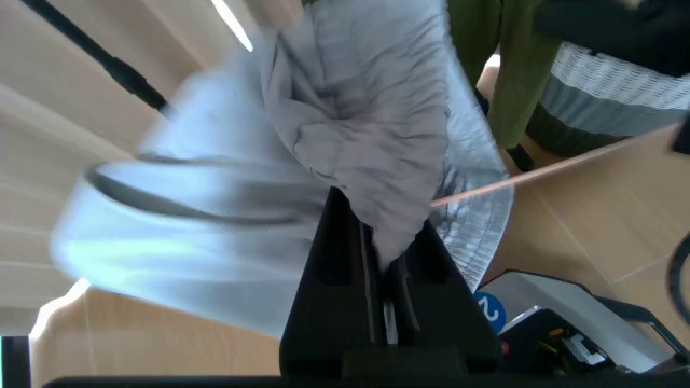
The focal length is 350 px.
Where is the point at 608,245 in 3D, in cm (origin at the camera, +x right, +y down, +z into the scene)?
(75.2, 14.3, 99.0)

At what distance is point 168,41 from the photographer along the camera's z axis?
724 millimetres

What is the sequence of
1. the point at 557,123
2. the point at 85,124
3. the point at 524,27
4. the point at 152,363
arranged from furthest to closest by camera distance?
1. the point at 152,363
2. the point at 557,123
3. the point at 85,124
4. the point at 524,27

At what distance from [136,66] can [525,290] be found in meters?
0.99

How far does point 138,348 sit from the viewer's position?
131.0cm

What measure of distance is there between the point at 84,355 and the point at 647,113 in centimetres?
195.7

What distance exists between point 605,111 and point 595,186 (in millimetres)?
289

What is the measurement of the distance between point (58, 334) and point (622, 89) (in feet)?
6.60

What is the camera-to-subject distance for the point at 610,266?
3.190 ft

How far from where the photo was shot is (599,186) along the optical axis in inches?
41.01

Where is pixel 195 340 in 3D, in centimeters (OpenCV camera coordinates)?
(-52.7, 52.3, 126.3)

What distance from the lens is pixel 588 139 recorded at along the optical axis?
38.12 inches

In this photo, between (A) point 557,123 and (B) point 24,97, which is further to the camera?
(A) point 557,123

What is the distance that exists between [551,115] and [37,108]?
1200 mm

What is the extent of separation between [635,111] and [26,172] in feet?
4.67

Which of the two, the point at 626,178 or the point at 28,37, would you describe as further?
the point at 626,178

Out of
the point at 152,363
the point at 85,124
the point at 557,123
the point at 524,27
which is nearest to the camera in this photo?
the point at 524,27

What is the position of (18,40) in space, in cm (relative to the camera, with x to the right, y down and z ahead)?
(-54.0, -25.8, 58.8)

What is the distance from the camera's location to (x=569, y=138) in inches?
39.33

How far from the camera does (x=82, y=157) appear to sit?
882 mm

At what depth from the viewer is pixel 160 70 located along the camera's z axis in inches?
28.96

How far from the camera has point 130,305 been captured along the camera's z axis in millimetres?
1349

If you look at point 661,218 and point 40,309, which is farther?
point 40,309
